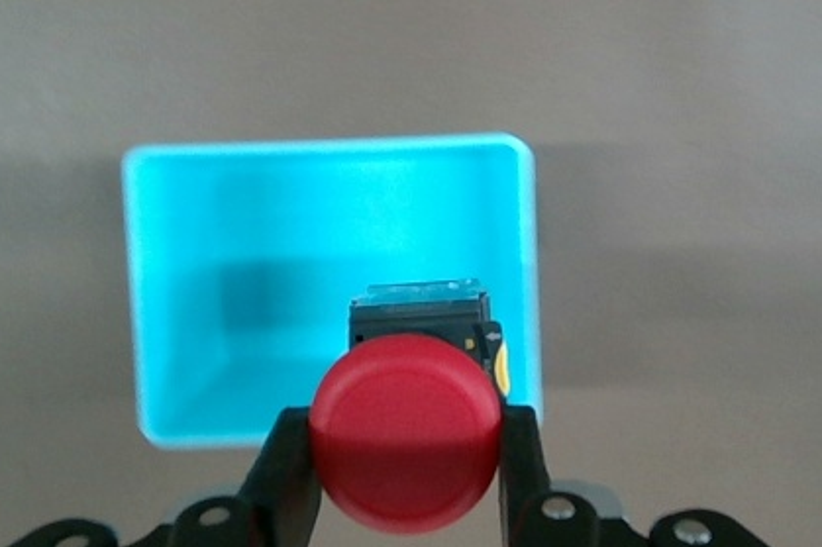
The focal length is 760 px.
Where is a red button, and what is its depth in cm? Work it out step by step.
Pixel: (407, 410)
Opposite edges: (405, 336), (405, 532)
Span in the image = 532 − 336 = 196 px
Physical span ≈ 4.0 cm
Depth = focal length × physical span / span in the image = 760 × 4.0 / 196 = 15.5 cm
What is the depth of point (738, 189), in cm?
34.6
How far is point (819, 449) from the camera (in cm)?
35.4
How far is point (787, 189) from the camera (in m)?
0.35
